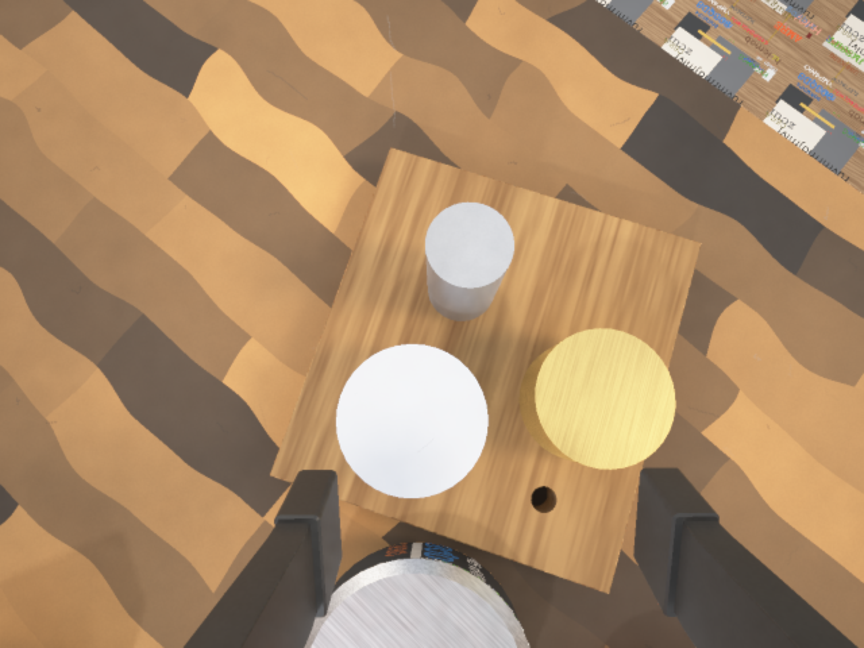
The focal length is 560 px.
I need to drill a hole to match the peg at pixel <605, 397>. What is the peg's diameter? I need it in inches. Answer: 1.9
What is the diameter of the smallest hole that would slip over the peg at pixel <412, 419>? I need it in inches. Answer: 2.1
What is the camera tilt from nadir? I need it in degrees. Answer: 10
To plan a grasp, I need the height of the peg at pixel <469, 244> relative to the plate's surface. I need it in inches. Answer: 2.3
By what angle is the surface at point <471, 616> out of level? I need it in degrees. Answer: 0
